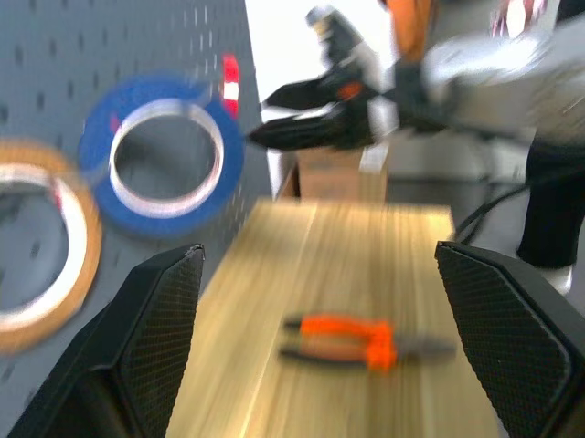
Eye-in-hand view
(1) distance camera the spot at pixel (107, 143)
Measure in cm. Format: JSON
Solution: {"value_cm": 22.9}
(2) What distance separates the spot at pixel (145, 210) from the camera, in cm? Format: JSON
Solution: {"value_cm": 25.8}
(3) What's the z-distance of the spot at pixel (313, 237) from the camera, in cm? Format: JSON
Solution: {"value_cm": 48.4}
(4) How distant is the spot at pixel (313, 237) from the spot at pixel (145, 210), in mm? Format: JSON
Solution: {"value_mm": 264}
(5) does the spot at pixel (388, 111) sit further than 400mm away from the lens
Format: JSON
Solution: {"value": false}
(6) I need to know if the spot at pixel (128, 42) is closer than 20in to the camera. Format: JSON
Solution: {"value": true}
